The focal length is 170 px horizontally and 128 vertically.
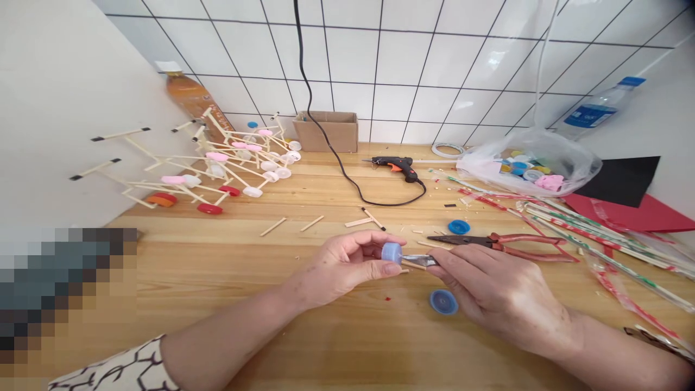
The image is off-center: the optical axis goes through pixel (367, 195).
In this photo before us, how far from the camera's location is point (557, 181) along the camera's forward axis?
35.6 cm

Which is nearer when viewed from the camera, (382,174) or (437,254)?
(437,254)

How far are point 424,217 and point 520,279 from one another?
0.608 ft

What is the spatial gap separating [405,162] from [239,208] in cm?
36.6

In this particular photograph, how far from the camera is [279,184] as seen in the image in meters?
0.364

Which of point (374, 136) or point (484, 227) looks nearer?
point (484, 227)

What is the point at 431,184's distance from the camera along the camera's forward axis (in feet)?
1.246

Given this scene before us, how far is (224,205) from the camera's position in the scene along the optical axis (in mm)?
322

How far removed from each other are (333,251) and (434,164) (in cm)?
38.8

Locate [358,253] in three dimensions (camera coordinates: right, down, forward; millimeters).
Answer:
(-11, 90, 199)

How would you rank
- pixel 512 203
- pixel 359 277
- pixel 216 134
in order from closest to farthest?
pixel 359 277, pixel 512 203, pixel 216 134

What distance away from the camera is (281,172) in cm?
36.0

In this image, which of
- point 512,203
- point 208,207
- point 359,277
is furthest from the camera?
point 512,203

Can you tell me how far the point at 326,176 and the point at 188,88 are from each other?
0.319 m

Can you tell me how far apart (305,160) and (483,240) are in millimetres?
443

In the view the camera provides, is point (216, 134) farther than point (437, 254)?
Yes

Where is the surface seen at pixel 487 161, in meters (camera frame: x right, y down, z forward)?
(0.289, -0.109, 0.407)

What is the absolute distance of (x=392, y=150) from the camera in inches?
19.58

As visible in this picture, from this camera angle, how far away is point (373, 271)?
0.161m

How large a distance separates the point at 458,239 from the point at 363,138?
1.419 feet

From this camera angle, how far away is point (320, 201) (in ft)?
1.087

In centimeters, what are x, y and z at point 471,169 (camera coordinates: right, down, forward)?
(24.9, -8.1, 40.5)

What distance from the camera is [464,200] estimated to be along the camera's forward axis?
34.9cm
